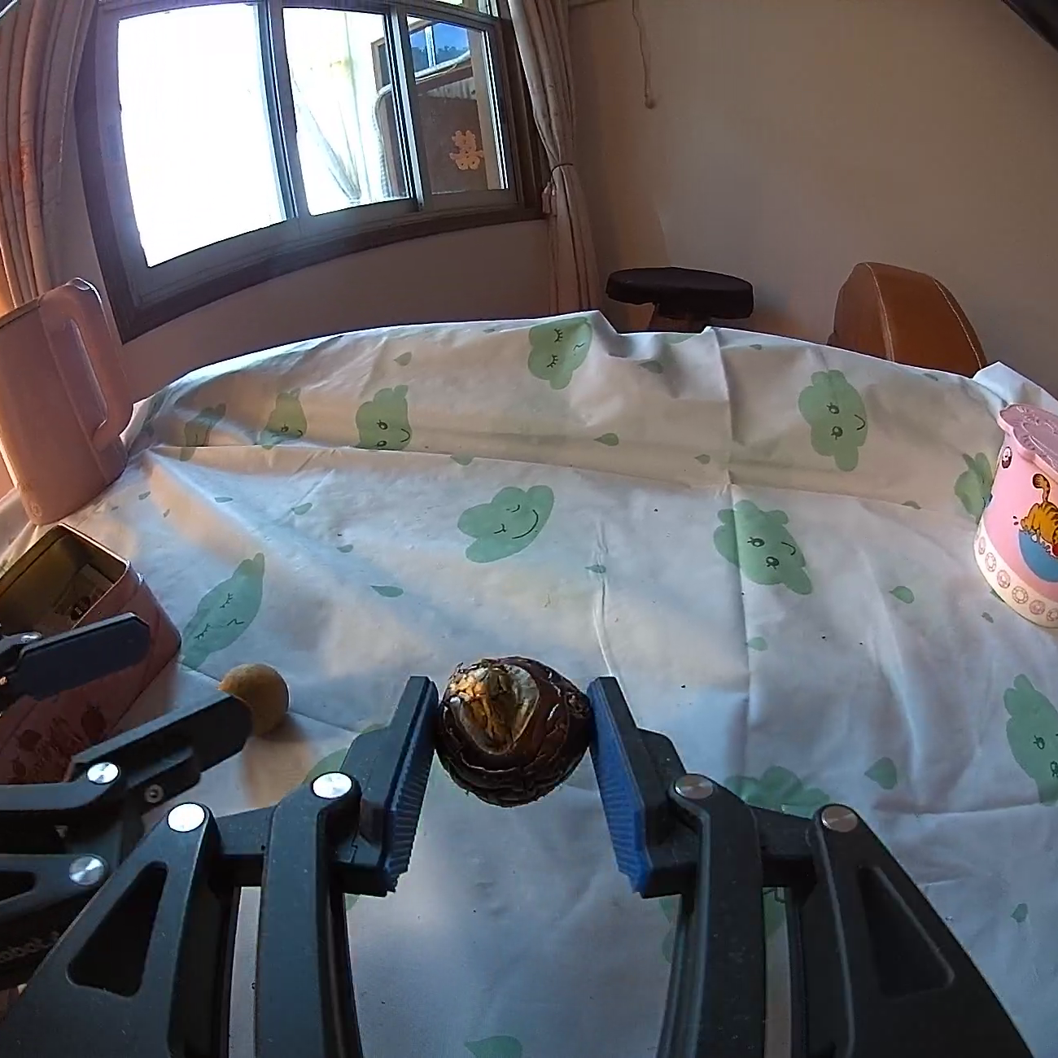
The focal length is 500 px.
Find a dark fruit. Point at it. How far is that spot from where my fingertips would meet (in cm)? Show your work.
Where the fingertips would meet: at (511, 699), depth ≈ 12.9 cm
Dark fruit: at (513, 741), depth ≈ 10.1 cm
Forward = object depth - fingertip depth = 10.1 - 12.9 = -2.8 cm
Right of the fingertips ≈ 0.0 cm
Down from the fingertips ≈ 0.2 cm
Total distance = √(forward² + right² + down²) = √((-2.8)² + 0.0² + 0.2²) = 2.8 cm
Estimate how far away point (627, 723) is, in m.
0.098
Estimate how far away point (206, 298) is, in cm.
95.5
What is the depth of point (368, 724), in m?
0.163
